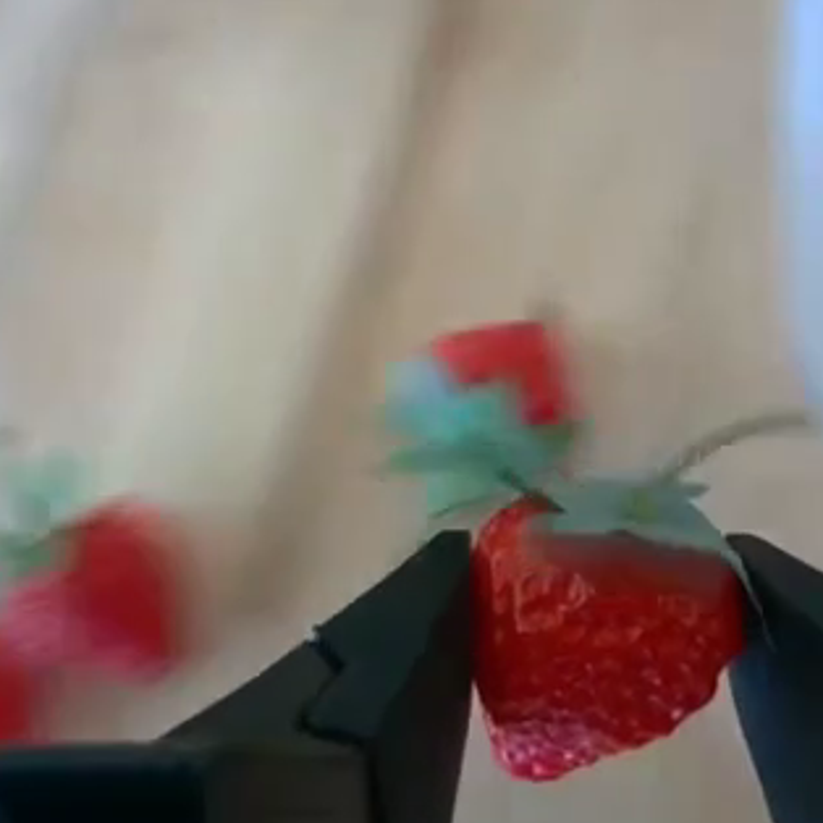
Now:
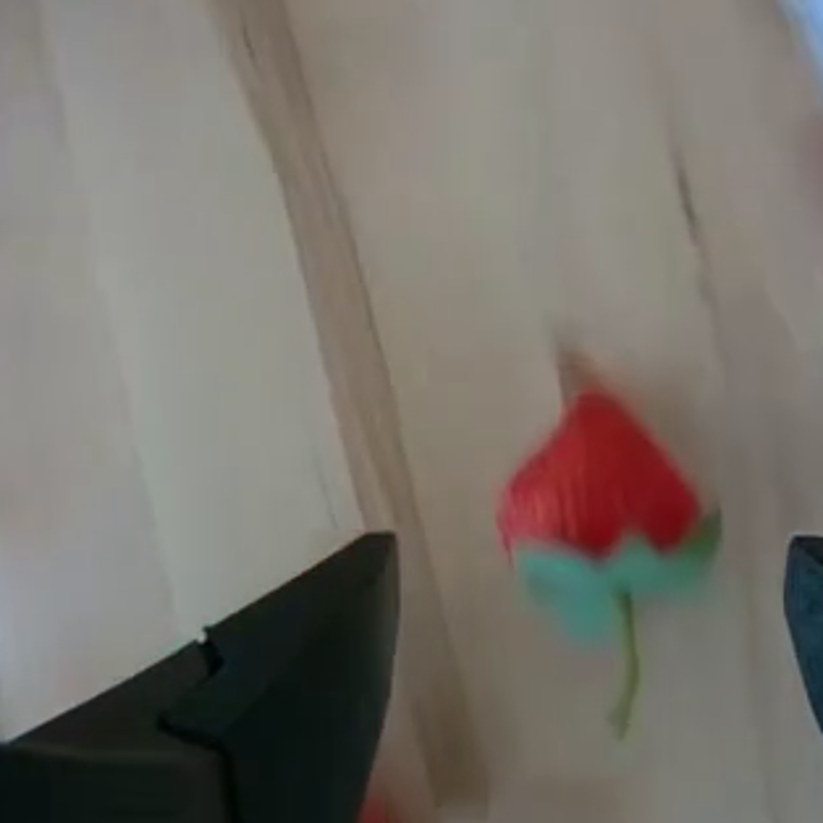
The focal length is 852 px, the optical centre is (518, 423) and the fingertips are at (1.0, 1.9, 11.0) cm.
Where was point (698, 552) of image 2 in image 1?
[552, 442]
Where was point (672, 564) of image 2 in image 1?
[528, 439]
